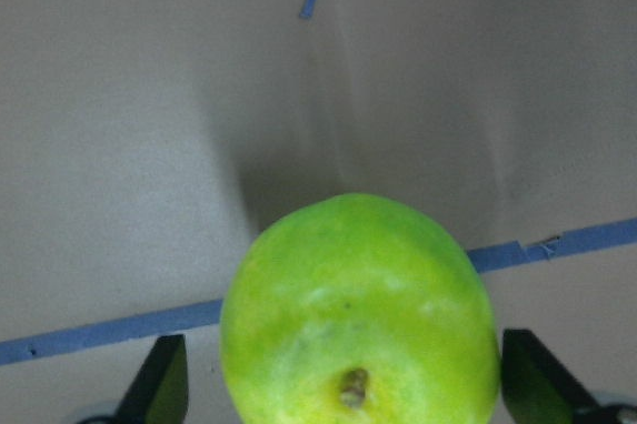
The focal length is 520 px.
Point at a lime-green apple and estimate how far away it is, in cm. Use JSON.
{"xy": [357, 319], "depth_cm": 12.2}
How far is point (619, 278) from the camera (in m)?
0.192
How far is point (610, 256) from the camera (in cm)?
19.0
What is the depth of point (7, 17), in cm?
17.3
